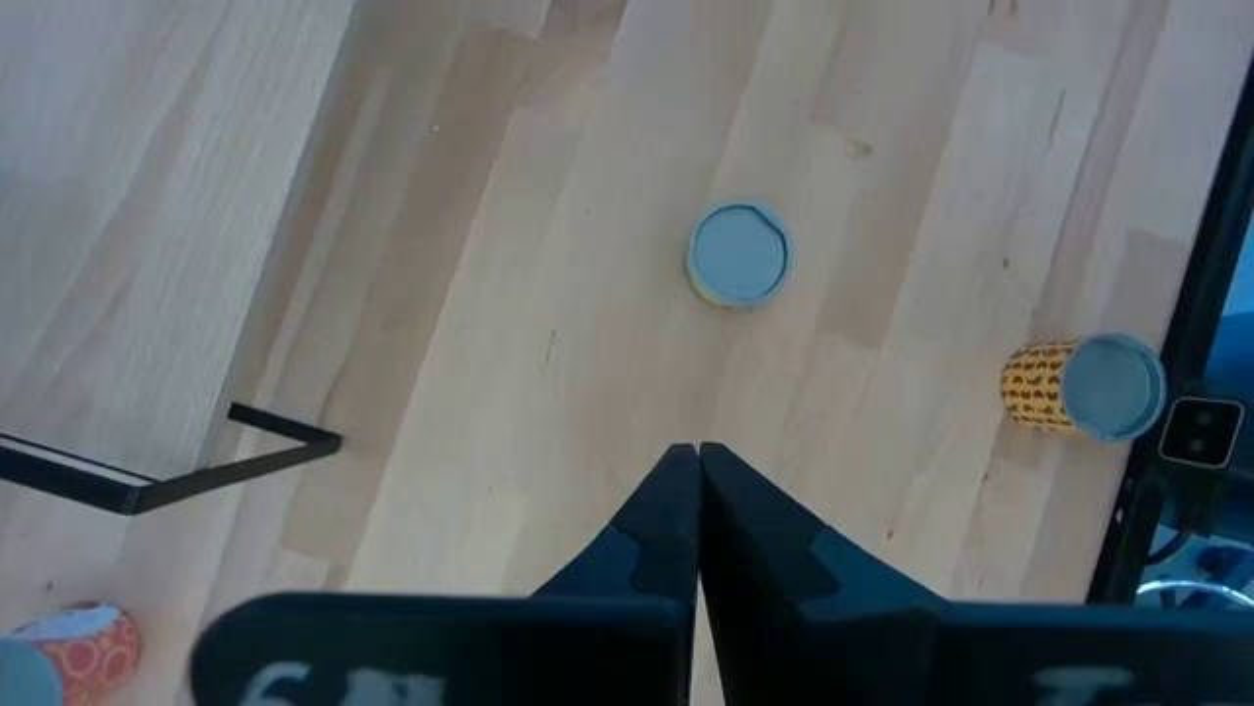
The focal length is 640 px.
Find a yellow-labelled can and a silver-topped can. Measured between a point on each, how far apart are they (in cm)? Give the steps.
Yellow-labelled can: pixel (1084, 385), depth ≈ 37.7 cm
Silver-topped can: pixel (739, 255), depth ≈ 39.6 cm
Difference in the image plane ≈ 21.9 cm
Depth difference = 39.6 - 37.7 = 1.9 cm
Total distance = √(difference in the image plane² + depth difference²) = √(21.9² + 1.9²) = 22.0 cm
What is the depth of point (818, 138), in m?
0.429
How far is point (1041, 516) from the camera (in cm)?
42.9
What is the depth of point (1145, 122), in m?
0.441
